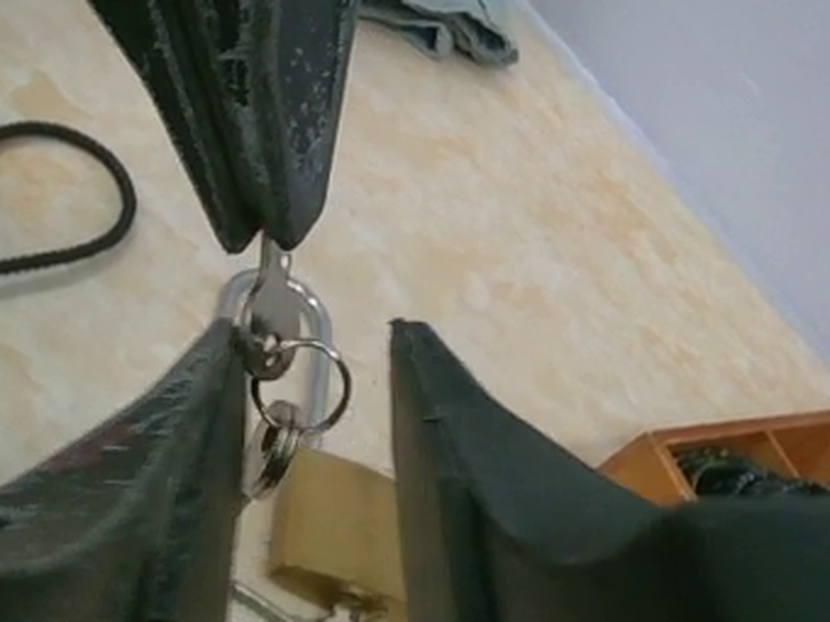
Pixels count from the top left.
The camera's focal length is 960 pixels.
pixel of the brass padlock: 335,535
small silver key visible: yep
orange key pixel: not in view
